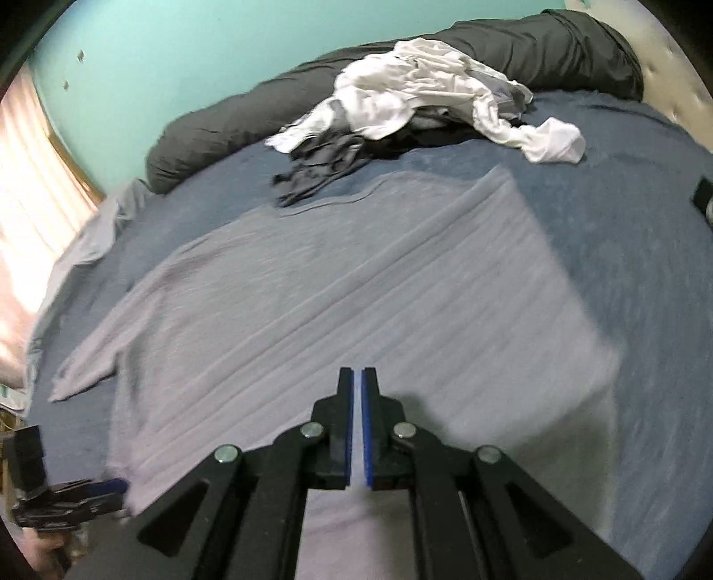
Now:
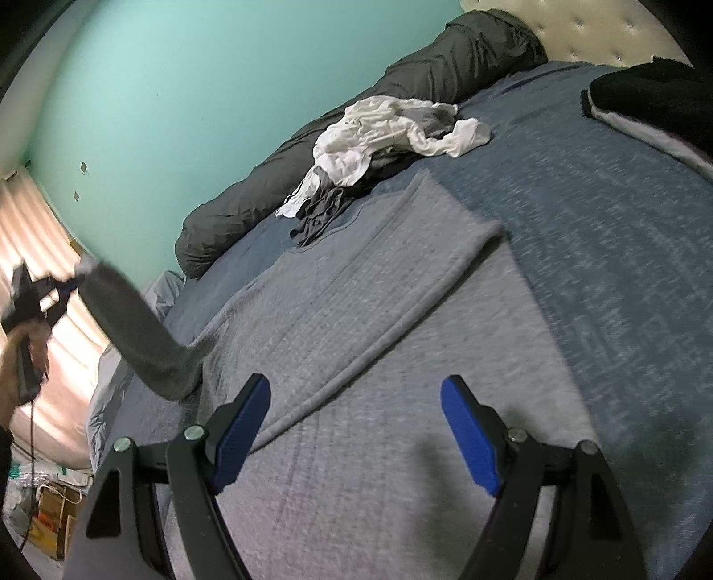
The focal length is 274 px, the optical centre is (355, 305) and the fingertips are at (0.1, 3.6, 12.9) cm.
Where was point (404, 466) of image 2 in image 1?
out of view
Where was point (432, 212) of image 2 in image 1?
[511, 257]
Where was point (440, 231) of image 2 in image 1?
[523, 310]
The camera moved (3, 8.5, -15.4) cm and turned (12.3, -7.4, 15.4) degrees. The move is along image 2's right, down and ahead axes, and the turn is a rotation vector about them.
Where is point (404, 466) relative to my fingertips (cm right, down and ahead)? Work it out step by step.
Match in image 1: out of view, so can't triangulate
Depth ≈ 15.6 cm
Right of the camera ≈ 3.2 cm
Down from the camera ≈ 10.6 cm
Offset = (right, down, depth) − fingertips = (3.2, 10.6, 15.6) − (0.1, 3.6, 12.9) = (3.1, 7.0, 2.7) cm
Between the fingers? no
